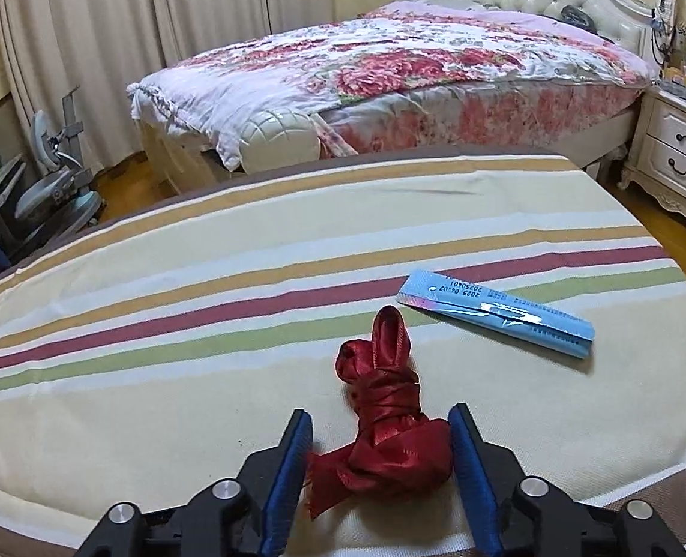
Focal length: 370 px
Q: How far off is the bed at pixel (404, 62) from whoever took this picture? Use inches. Tell me briefly.
A: Somewhere near 21.1 inches.
Q: depth of the striped table cloth at pixel (134, 344) relative to the crumpled red ribbon at pixel (383, 422), how much more
Use inches. Answer in a sentence.
A: The striped table cloth at pixel (134, 344) sits 2.6 inches further back.
Q: Please estimate how far the surface at (668, 186) lies from the surface at (394, 290). Use inches. Answer in a sentence.
A: It's about 67.6 inches.
Q: From the camera, how far is the flat blue wrapper at pixel (497, 314)? Use inches. Tell me briefly.
A: 5.5 inches, roughly.
Q: Tell me how far into the scene the surface at (665, 439) sits, measured from the camera. Use inches. Answer in a sentence.
A: I'd say 3.6 inches.
Q: Distance from camera to the surface at (622, 101) minus distance to the surface at (470, 148): what is it? Use inches. Answer in a sentence.
A: That's about 25.9 inches.
Q: The surface at (581, 385) — depth? Use inches. Answer in a sentence.
A: The camera is 4.6 inches from the surface at (581, 385).
